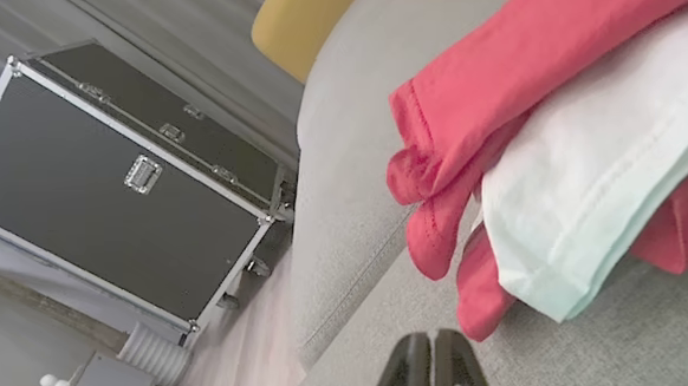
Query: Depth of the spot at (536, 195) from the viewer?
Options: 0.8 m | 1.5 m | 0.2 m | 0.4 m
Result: 0.2 m
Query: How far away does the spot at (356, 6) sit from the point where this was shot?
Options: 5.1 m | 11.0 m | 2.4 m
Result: 2.4 m
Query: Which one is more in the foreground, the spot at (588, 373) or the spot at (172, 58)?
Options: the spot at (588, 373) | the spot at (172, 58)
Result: the spot at (588, 373)
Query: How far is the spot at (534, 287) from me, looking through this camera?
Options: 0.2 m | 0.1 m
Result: 0.2 m
